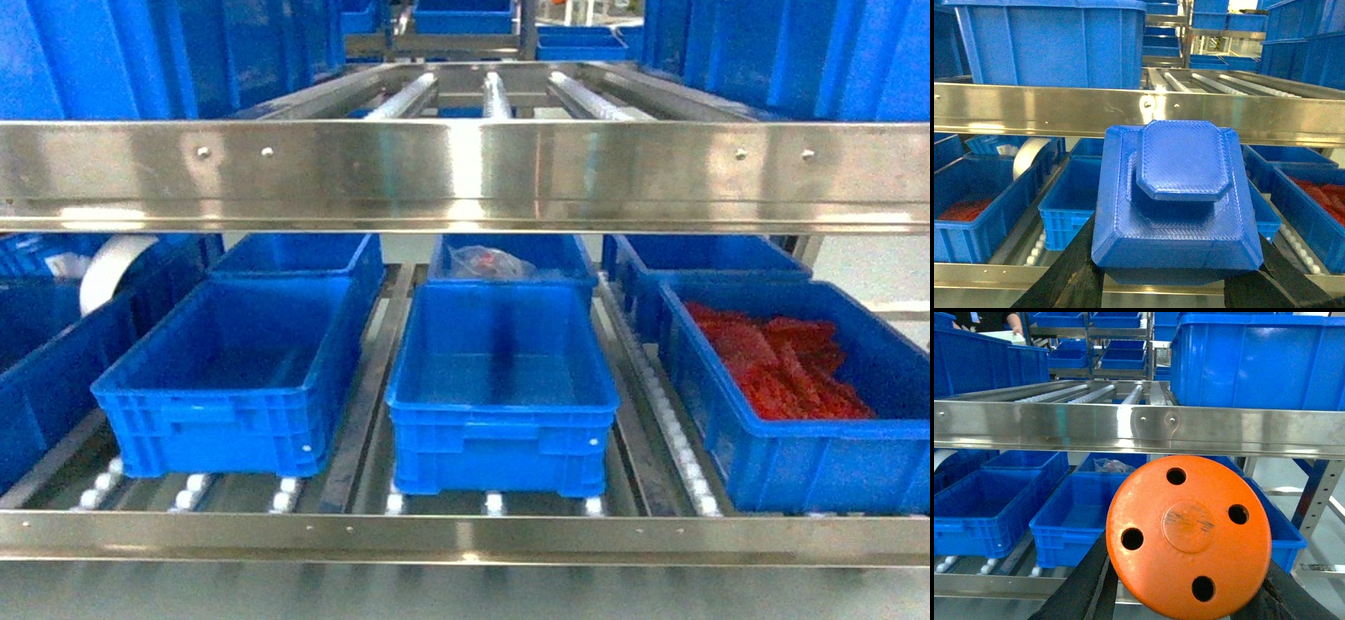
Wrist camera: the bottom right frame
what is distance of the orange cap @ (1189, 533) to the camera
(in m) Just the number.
0.066
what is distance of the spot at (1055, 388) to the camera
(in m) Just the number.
1.126
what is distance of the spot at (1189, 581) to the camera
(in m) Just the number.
0.064
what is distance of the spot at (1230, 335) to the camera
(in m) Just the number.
0.444
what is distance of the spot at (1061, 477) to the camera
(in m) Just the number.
1.476
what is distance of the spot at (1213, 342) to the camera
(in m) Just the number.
0.452
